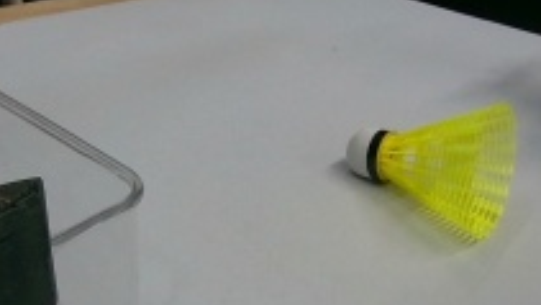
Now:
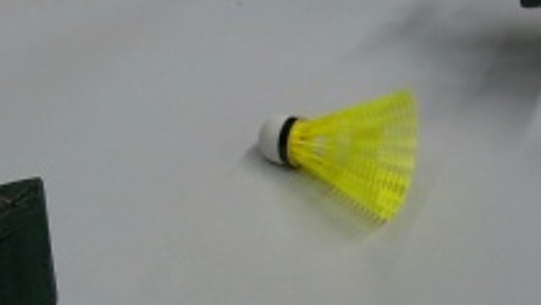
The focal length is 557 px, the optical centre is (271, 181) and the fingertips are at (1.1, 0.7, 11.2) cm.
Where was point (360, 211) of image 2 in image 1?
[448, 229]
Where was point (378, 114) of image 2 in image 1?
[474, 133]
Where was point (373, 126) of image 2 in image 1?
[467, 147]
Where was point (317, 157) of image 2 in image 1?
[407, 168]
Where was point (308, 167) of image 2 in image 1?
[397, 181]
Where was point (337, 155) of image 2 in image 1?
[428, 169]
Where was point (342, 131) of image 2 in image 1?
[434, 146]
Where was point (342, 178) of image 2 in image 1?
[432, 193]
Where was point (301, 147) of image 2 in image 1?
[391, 157]
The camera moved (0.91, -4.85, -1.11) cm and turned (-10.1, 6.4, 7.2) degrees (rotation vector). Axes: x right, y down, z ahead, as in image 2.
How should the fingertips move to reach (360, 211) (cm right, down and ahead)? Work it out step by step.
Match in image 1: (448, 229)
Lens distortion: small
Without the rotation = (448, 229) rotated by (10.1, -6.4, -7.2) degrees = (380, 113)
Disparity in y = 113 − 211 = -98 px
Pixels from centre = 113 − 181 = -68 px
Depth = (focal length × move down − pixels from centre × move ahead) / disparity = (557 × (-4.85) − (-68) × (-1.11)) / (-98) = (-2701.45 − 75.48) / (-98) = -2776.93 / (-98) = 28.3 cm
Right of the camera = (x − centre x) × depth / focal length = (360 − 271) × 28.3 / 557 = 4.5 cm
Down from the camera = (y − centre y) × depth / focal length = (211 − 181) × 28.3 / 557 = 1.5 cm
From the fingertips = (right, down, depth) − fingertips = (4.5, 1.5, 28.3) − (1.1, 0.7, 11.2) = (3.4, 0.8, 17.1) cm
Between the fingers? no
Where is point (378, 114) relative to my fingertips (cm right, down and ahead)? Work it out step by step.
Match in image 1: (474, 133)
Lens distortion: small
Without the rotation = (474, 133) rotated by (10.1, -6.4, -7.2) degrees = (398, 13)
Disparity in y = 13 − 114 = -101 px
Pixels from centre = 13 − 181 = -168 px
Depth = (focal length × move down − pixels from centre × move ahead) / disparity = (557 × (-4.85) − (-168) × (-1.11)) / (-101) = (-2701.45 − 186.48) / (-101) = -2887.93 / (-101) = 28.6 cm
Right of the camera = (x − centre x) × depth / focal length = (378 − 271) × 28.6 / 557 = 5.5 cm
Down from the camera = (y − centre y) × depth / focal length = (114 − 181) × 28.6 / 557 = -3.4 cm
From the fingertips = (right, down, depth) − fingertips = (5.5, -3.4, 28.6) − (1.1, 0.7, 11.2) = (4.4, -4.1, 17.4) cm
Between the fingers? no
